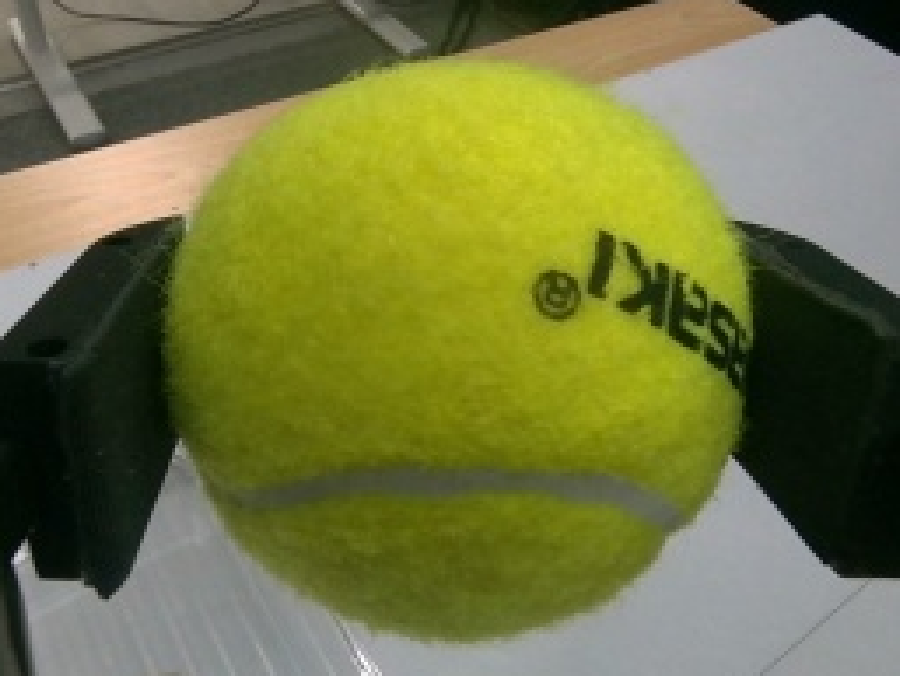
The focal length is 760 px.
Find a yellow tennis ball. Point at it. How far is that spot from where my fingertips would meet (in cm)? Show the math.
Where the fingertips would meet: at (429, 303), depth ≈ 10.8 cm
Yellow tennis ball: at (460, 327), depth ≈ 7.5 cm
Ahead = object depth - fingertip depth = 7.5 - 10.8 = -3.3 cm
Right of the fingertips ≈ 0.2 cm
Down from the fingertips ≈ 0.4 cm
Straight-line distance = sqrt(ahead^2 + right^2 + down^2) = sqrt((-3.3)^2 + 0.2^2 + 0.4^2) = 3.3 cm
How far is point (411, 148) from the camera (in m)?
0.079
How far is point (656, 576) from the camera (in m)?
0.265
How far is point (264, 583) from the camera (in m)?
0.251
